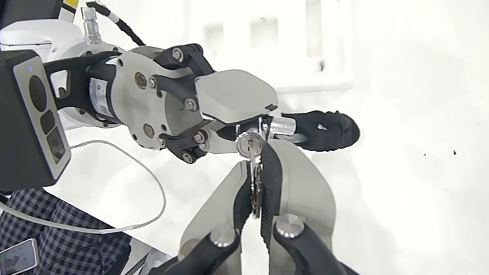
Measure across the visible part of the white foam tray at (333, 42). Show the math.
True size ~ 30.0 cm
Opposite edges: (183, 34), (351, 21)
Apparent size = sqrt((351 - 183)**2 + (34 - 21)**2) = 169 px
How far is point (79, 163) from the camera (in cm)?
59.1
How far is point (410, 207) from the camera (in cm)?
43.2
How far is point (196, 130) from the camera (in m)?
0.197
